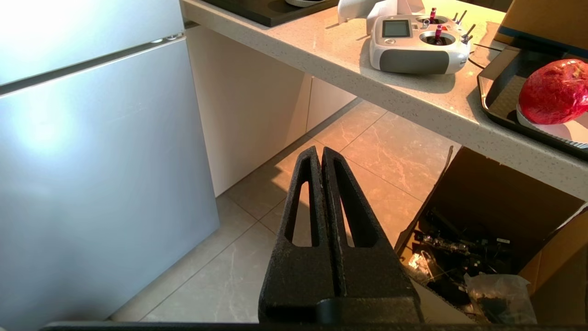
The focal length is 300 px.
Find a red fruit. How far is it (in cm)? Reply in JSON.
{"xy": [554, 92], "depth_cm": 36.4}
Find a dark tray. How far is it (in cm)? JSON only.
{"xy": [513, 65], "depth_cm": 49.3}
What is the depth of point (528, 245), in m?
0.921
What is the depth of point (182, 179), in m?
0.891
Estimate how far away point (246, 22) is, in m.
0.623
